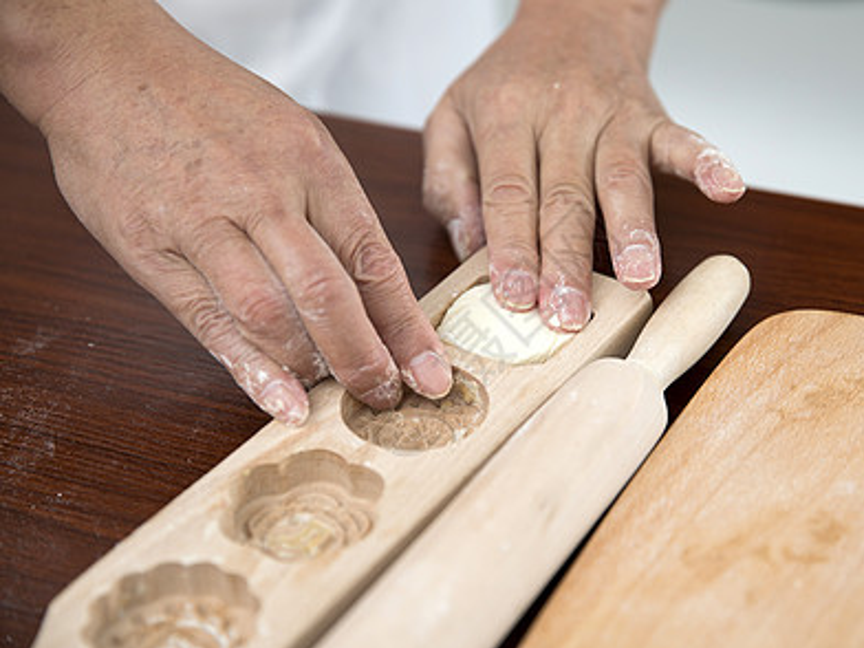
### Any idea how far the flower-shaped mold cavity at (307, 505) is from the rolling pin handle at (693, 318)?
Roughly 16.7 centimetres

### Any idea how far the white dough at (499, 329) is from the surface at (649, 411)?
Roughly 8.1 centimetres

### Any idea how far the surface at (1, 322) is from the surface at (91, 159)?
Roughly 9.1 centimetres

